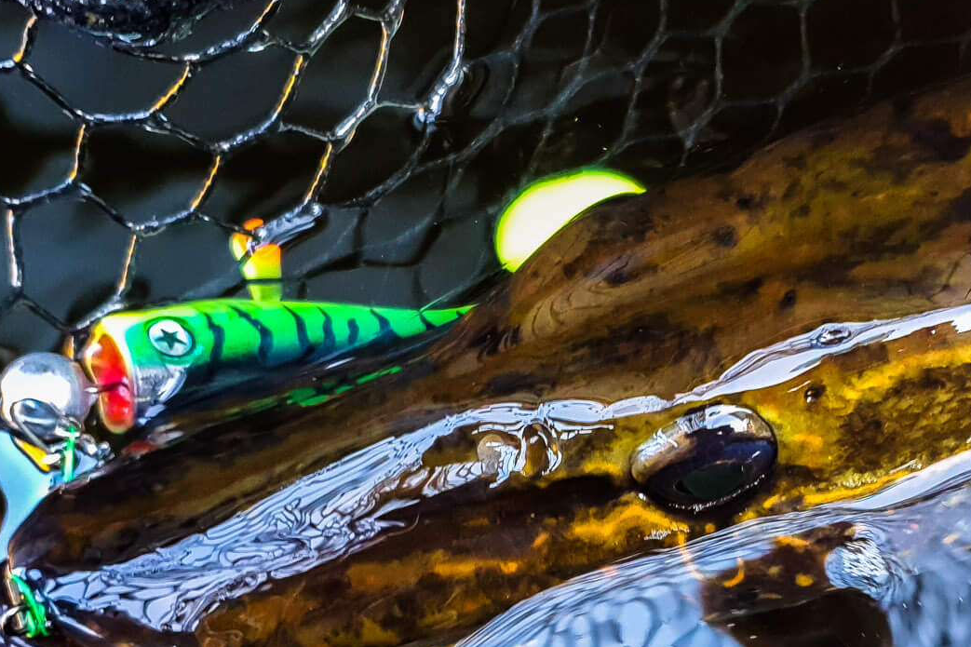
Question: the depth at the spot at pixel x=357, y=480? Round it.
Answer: Around 19 centimeters.

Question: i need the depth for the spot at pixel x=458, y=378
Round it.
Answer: That's 20 centimeters.

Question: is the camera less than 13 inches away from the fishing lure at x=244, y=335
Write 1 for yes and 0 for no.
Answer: 1

